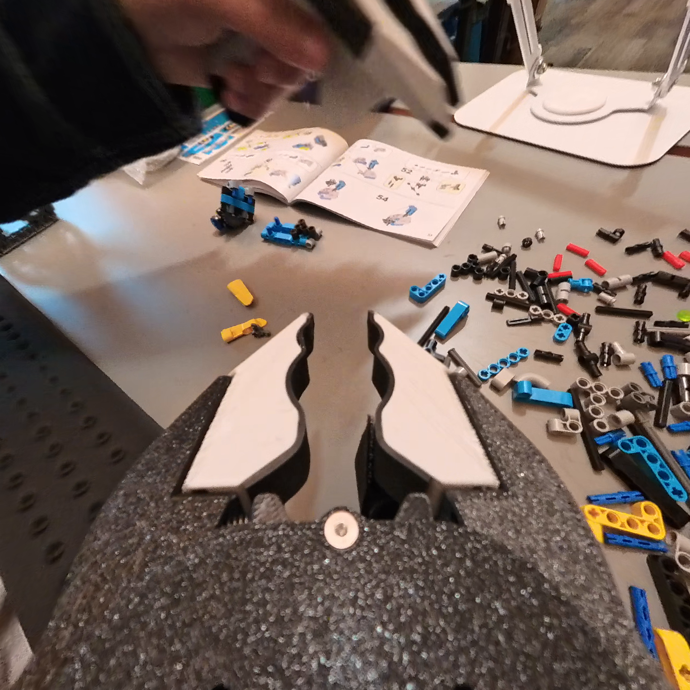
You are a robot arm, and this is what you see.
1. Given the black perforated mat at 56,410 and the booklet at 373,187, return the one farther from the camera.
the booklet
2. What's the depth to the small black pin at 260,331?
9.6 inches
3. which is nearer, the surface at 423,233 or the surface at 35,304
the surface at 423,233
4. Camera-to-surface at 75,31 range?
5.9 inches
5. Depth reading at the surface at 66,532?
6.5 inches
6. When you look at this picture and think about how far things are from the camera, which would you say is nearer, the surface at 605,237 or the surface at 464,122?
the surface at 605,237
